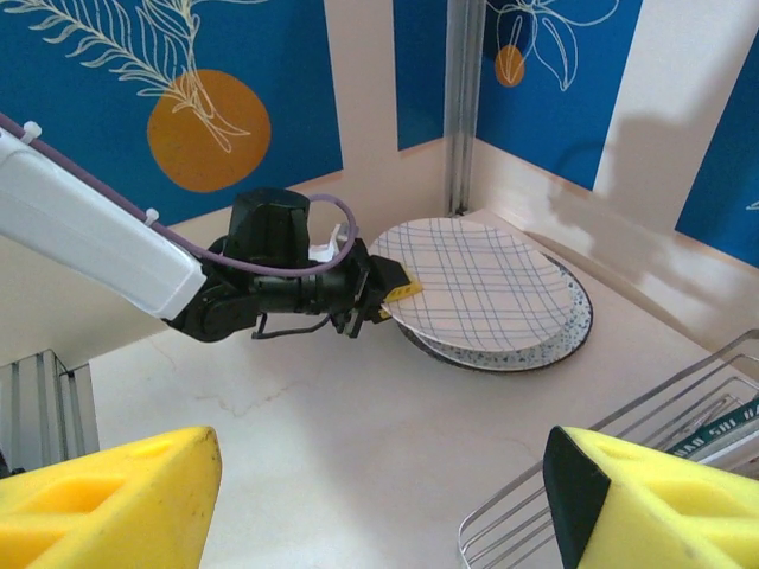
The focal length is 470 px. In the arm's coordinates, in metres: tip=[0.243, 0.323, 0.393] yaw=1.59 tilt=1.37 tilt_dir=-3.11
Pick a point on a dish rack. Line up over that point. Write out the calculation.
Dish rack: pixel (506, 534)
Going straight down, the gripper lands: below the image
Gap right in the image ≈ 0.104 m
Gap up in the image ≈ 0.142 m
Image right, in the arm's axes = (cos(yaw), sin(yaw)) = (cos(1.59), sin(1.59)) = (-0.019, 1.000)
Image up, in the arm's axes = (-sin(yaw), cos(yaw)) = (-1.000, -0.019)
Move = gap right · image right + gap up · image up = 0.104 · (-0.019, 1.000) + 0.142 · (-1.000, -0.019) = (-0.144, 0.101) m
Target = tip + move = (0.243, 0.323) + (-0.144, 0.101) = (0.099, 0.424) m
Length of the move = √((-0.144)² + 0.101²) = 0.176 m
Lined up already (within 0.02 m)? 0.176 ≥ 0.02, so no
